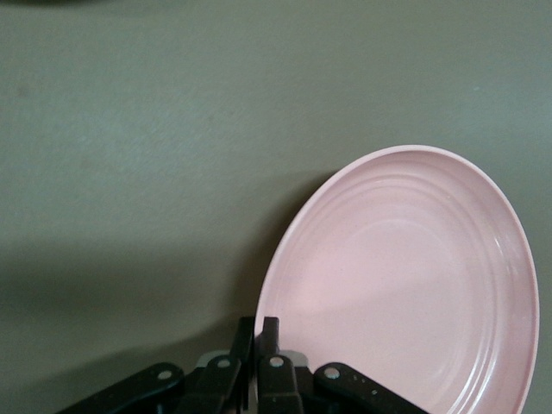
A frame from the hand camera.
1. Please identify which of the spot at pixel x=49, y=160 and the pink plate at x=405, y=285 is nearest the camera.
spot at pixel x=49, y=160
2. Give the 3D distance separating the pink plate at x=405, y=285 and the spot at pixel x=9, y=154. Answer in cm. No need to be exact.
21
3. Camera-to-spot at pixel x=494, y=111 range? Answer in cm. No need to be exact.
26
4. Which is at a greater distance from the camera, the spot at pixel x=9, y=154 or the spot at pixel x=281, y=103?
spot at pixel x=281, y=103
